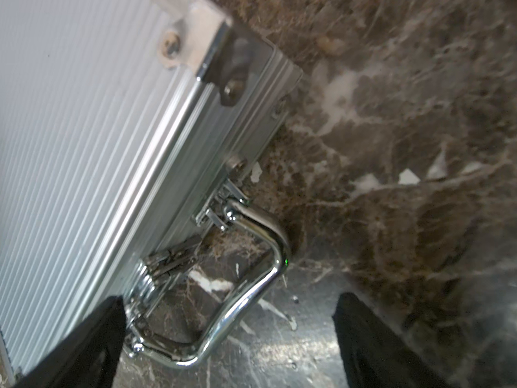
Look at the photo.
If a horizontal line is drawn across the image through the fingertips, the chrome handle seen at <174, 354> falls below it.
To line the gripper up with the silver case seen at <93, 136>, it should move 52 mm to the left and 51 mm up.
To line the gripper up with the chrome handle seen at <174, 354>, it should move 33 mm to the left and 77 mm down.
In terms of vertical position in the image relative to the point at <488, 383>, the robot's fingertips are further up.
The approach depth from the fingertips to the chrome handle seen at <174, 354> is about 28 mm.
